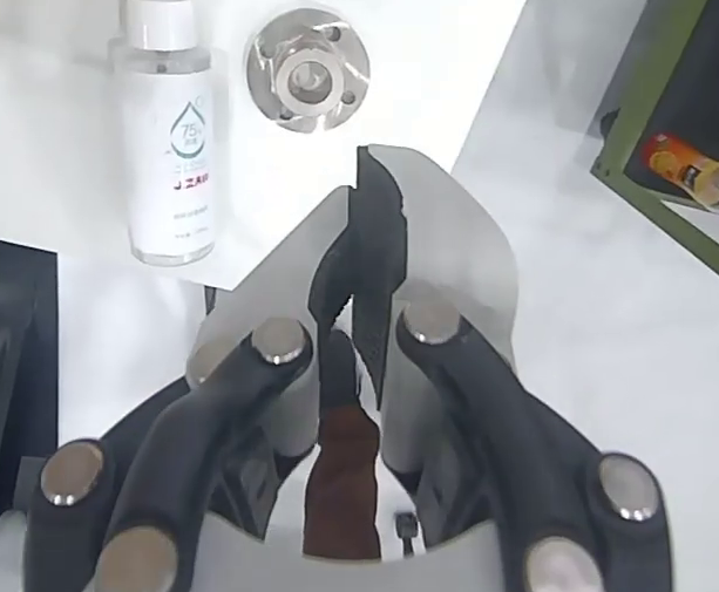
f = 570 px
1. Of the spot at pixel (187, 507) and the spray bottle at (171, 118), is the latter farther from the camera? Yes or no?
Yes.
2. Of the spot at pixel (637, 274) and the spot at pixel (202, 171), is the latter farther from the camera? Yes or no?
No.
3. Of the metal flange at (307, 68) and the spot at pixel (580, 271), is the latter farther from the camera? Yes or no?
Yes.
